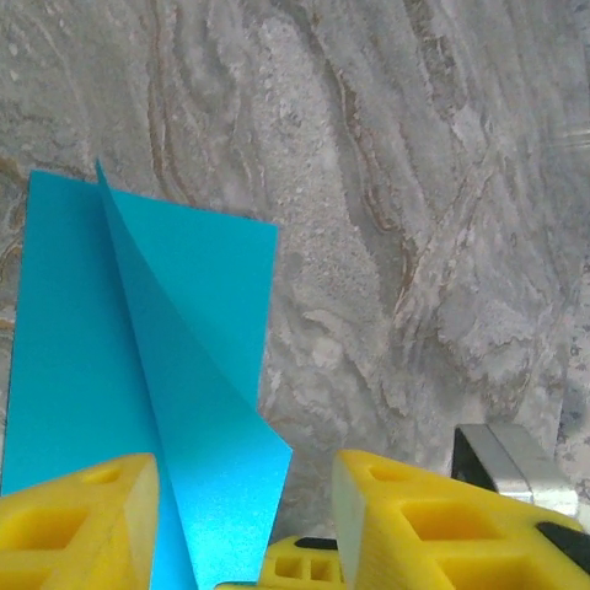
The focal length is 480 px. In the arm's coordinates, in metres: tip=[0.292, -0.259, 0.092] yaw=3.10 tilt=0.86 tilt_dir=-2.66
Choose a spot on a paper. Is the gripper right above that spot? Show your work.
Paper: pixel (134, 390)
Going straight down, the gripper lands at: (70, 402)
Offset right in the image ≈ 0.021 m
Offset up in the image ≈ 0.001 m
Image right, in the arm's axes = (cos(yaw), sin(yaw)) = (cos(3.10), sin(3.10)) = (-0.999, 0.042)
Image up, in the arm's axes = (-sin(yaw), cos(yaw)) = (-0.042, -0.999)
Move = offset right × image right + offset up × image up = 0.021 × (-0.999, 0.042) + 0.001 × (-0.042, -0.999) = (-0.021, 0.000) m
Goal = tip + move = (0.292, -0.259) + (-0.021, 0.000) = (0.271, -0.259) m
Distance to move = √((-0.021)² + 0.000²) = 0.021 m
Lined up (within 0.02 m)? 0.021 ≥ 0.02, so no
